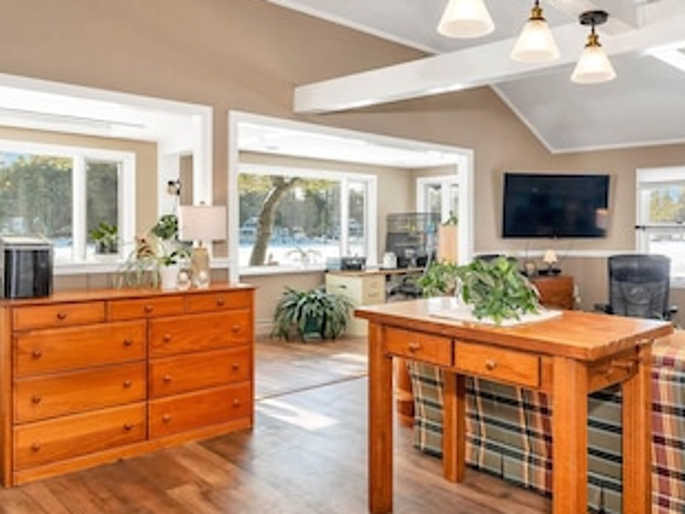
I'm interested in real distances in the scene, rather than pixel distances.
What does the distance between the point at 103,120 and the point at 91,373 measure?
3.51 metres

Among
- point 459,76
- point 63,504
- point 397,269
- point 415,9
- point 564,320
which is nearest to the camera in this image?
point 564,320

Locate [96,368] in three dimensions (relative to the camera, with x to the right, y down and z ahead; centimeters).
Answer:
(-125, 57, 358)

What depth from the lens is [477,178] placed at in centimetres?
619

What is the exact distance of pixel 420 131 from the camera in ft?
18.5

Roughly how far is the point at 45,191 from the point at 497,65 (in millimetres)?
5323

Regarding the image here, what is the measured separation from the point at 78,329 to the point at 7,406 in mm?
454

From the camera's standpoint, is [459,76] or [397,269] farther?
[397,269]

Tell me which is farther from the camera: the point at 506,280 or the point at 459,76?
the point at 459,76

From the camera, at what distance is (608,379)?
212cm

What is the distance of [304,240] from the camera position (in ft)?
27.8

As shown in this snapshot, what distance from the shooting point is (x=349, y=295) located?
301 inches

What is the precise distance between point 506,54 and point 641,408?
7.23 feet

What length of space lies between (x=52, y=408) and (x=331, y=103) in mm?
2562

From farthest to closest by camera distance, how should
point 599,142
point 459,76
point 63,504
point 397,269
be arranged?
point 397,269 → point 599,142 → point 459,76 → point 63,504

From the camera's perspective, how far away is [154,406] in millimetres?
3768

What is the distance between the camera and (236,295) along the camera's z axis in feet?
13.3

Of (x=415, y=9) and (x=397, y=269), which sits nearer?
(x=415, y=9)

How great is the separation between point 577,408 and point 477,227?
438 centimetres

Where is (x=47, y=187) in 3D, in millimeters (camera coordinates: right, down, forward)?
(-3001, -767, 7099)

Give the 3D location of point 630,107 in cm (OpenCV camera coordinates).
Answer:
(284, -147, 566)

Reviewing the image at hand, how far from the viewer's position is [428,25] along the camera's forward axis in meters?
5.13

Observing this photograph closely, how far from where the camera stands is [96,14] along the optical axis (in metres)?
3.95
